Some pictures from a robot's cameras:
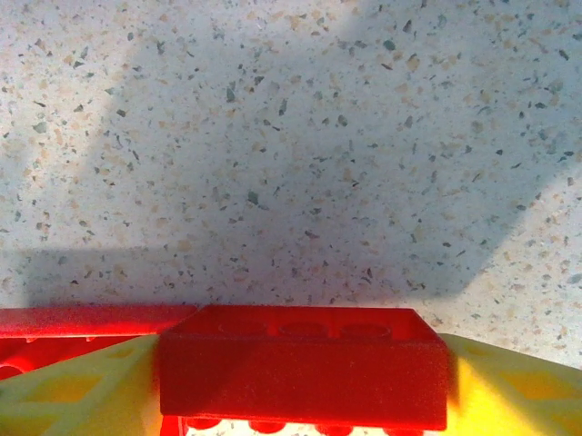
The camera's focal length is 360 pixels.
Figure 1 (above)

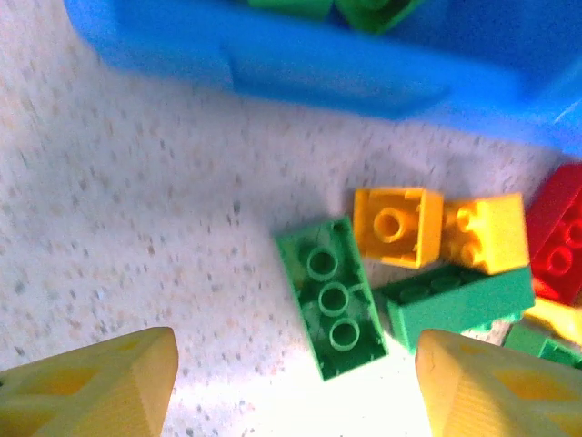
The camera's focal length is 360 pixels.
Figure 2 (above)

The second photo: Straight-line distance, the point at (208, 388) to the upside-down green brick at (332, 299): 71 millimetres.
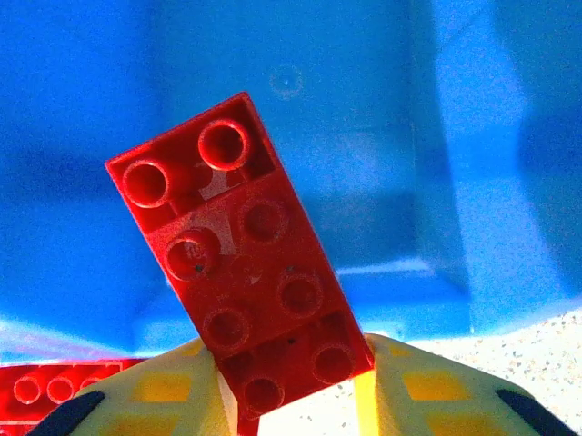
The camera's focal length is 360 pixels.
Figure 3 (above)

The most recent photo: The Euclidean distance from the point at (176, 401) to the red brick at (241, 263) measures 29 millimetres.
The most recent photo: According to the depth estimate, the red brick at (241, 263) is 78 millimetres from the camera.
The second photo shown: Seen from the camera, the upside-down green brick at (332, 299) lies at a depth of 150 millimetres.
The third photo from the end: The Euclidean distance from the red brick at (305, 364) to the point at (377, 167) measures 59 millimetres.
